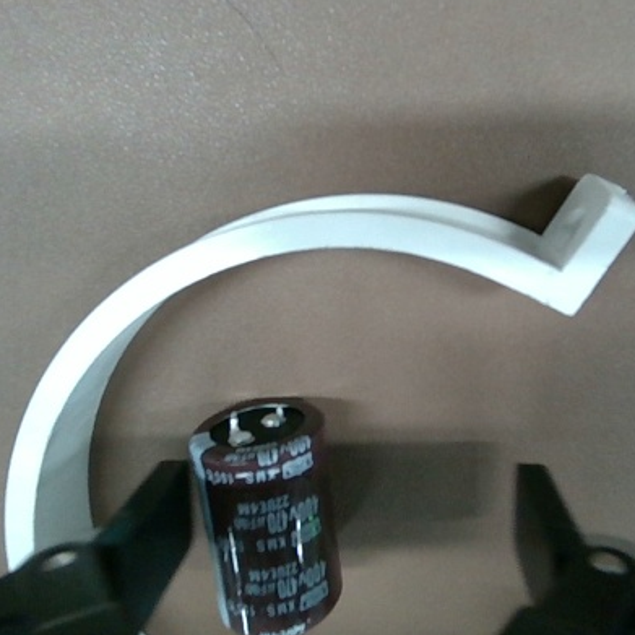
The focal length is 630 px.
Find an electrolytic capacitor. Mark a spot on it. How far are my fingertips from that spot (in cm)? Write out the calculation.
Where the fingertips would meet: at (352, 504), depth ≈ 16.4 cm
Electrolytic capacitor: at (268, 522), depth ≈ 13.5 cm
Ahead = object depth - fingertip depth = 13.5 - 16.4 = -2.9 cm
Right of the fingertips ≈ -1.6 cm
Down from the fingertips ≈ -0.7 cm
Straight-line distance = √(ahead² + right² + down²) = √((-2.9)² + (-1.6)² + (-0.7)²) = 3.4 cm
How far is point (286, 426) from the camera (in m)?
0.143
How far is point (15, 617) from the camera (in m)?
0.100
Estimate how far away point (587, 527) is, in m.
0.163
